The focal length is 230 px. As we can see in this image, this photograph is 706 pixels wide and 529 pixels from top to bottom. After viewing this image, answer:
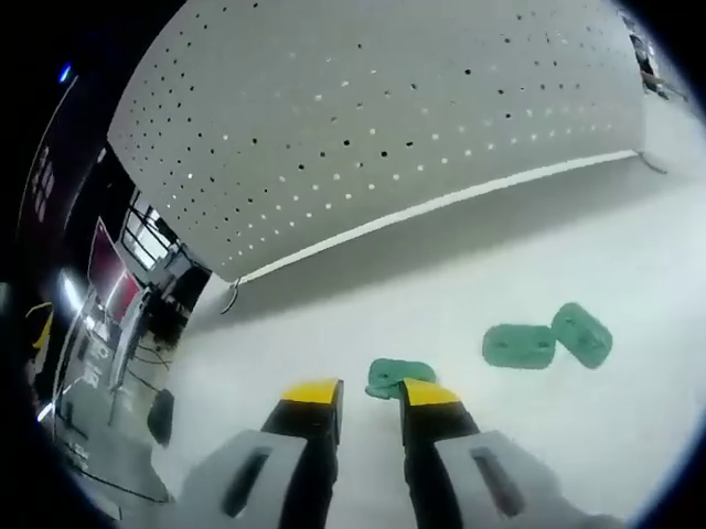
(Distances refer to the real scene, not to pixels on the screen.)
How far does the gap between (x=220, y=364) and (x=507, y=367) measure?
1.005 feet

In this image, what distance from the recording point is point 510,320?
12.6 cm

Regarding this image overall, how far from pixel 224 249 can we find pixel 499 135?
0.370 metres

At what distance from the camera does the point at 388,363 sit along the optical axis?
142 millimetres

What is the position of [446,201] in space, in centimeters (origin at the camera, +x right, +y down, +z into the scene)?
(8.4, -7.4, 23.1)

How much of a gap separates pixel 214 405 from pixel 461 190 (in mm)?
367

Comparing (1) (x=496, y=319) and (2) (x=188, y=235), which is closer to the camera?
(1) (x=496, y=319)

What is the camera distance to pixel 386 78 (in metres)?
0.144

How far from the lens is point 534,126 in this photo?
0.152m

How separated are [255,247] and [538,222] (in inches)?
12.88

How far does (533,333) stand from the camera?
4.24 inches

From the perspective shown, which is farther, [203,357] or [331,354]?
[203,357]

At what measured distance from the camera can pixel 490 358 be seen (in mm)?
117

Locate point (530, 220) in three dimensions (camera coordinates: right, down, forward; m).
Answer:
(0.143, -0.044, 0.165)

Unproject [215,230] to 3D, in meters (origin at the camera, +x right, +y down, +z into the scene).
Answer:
(-0.207, -0.055, 0.268)

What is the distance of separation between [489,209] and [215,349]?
37.9 cm

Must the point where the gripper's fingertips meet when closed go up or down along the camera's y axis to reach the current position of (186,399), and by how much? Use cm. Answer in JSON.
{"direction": "down", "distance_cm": 13.3}

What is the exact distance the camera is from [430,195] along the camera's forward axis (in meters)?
0.227

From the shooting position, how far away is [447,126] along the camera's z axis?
0.562 feet

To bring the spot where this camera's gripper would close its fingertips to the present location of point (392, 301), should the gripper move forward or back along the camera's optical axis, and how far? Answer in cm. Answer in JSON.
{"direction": "forward", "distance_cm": 5.6}

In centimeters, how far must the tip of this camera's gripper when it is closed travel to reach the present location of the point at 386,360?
1.8

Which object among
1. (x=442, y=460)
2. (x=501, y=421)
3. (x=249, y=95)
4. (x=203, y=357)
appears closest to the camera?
(x=442, y=460)

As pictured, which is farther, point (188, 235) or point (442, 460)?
point (188, 235)

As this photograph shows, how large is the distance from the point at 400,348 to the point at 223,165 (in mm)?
253

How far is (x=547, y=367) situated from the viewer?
9.5 cm

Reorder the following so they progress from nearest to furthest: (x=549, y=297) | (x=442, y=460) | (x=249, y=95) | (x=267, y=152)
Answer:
1. (x=442, y=460)
2. (x=549, y=297)
3. (x=249, y=95)
4. (x=267, y=152)

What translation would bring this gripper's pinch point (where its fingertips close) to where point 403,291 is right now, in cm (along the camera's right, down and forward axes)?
(1.8, -3.9, 5.8)
